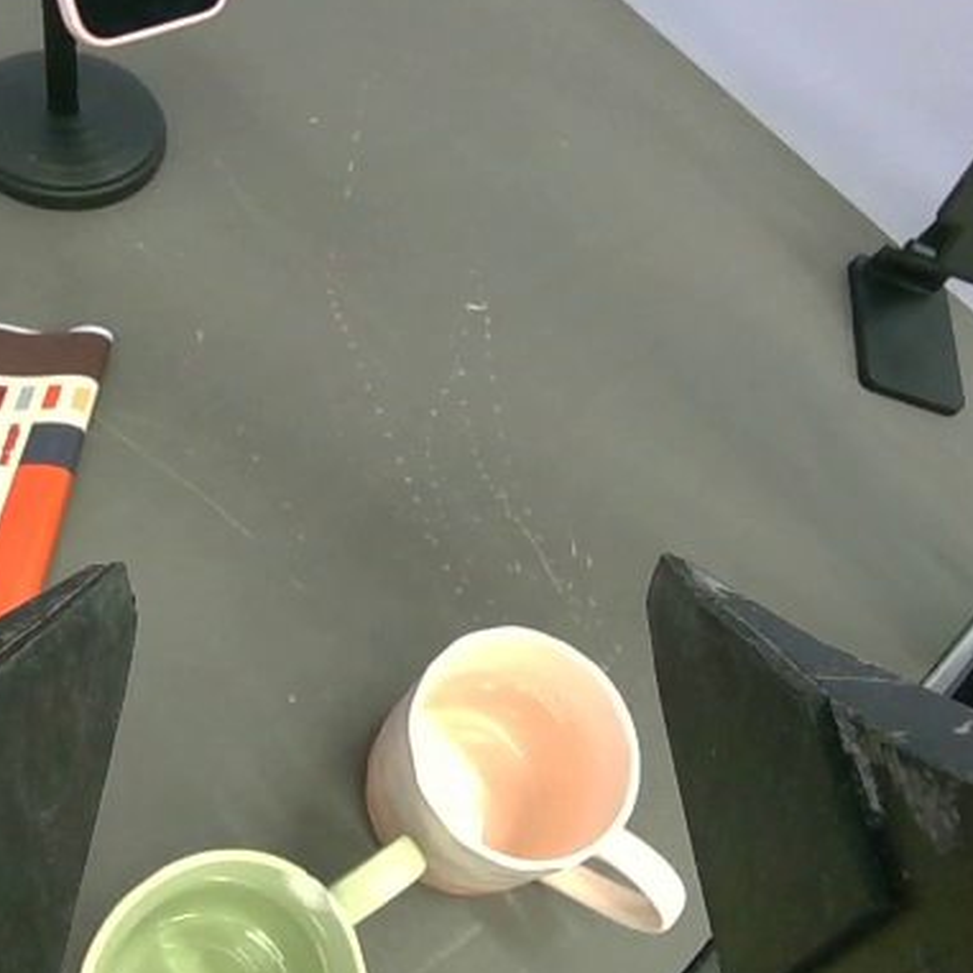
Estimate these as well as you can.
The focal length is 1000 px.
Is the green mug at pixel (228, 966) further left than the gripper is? Yes.
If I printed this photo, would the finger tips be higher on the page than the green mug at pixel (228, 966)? Yes.
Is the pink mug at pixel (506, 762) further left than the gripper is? No.
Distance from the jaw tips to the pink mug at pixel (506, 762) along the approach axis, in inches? 3.9
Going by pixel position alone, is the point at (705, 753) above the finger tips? No.
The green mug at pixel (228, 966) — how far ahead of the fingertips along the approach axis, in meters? 0.011
